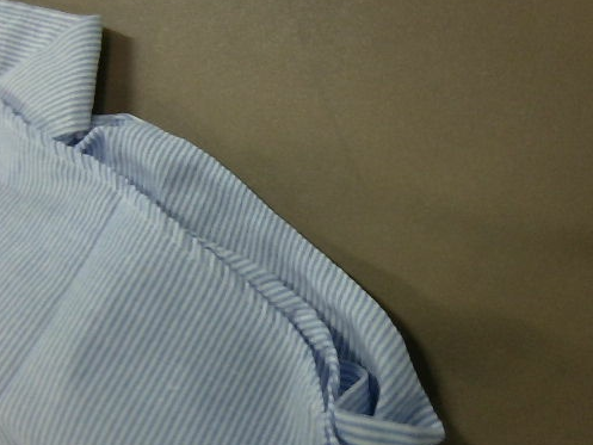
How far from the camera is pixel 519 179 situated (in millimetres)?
143

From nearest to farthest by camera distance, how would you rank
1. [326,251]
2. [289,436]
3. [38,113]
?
[289,436]
[326,251]
[38,113]

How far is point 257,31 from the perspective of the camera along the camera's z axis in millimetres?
180

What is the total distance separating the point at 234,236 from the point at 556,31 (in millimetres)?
106

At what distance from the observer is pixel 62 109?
186mm

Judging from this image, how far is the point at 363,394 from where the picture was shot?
140mm

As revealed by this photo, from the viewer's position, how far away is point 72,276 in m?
0.165

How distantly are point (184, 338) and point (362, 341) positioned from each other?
0.154 ft

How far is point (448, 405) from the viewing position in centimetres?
14.7

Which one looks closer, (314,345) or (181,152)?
(314,345)

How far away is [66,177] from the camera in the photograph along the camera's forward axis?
181 mm

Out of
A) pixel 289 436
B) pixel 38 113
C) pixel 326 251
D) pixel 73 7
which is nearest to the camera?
pixel 289 436

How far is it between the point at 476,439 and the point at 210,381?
0.232 feet

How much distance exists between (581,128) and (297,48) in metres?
0.086

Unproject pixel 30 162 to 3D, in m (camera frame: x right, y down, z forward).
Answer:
(-0.089, -0.020, 0.188)

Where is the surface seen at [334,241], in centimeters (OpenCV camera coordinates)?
(1.1, 0.6, 16.2)

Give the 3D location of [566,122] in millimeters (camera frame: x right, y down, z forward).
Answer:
(69, -26, 139)

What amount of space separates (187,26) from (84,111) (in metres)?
0.046

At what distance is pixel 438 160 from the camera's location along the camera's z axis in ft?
0.499

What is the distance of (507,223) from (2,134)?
0.557 feet

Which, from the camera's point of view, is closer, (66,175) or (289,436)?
(289,436)

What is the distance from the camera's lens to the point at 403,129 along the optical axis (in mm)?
157
